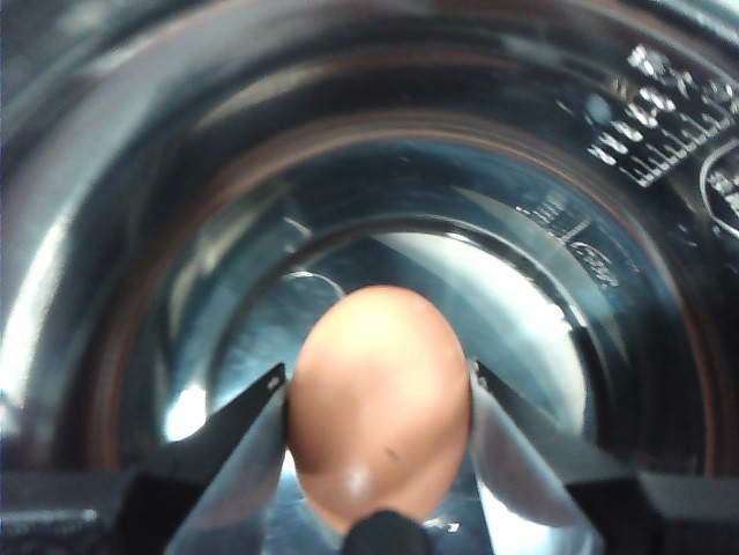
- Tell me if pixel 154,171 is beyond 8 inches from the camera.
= No.
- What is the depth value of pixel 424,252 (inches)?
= 7.6
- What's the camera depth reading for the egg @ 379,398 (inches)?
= 4.1
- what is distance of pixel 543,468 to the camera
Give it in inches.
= 3.3
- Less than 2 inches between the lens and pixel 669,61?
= No.
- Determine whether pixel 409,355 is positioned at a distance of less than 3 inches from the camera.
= No.
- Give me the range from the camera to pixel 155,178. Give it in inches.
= 5.2
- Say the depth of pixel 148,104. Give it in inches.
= 4.6
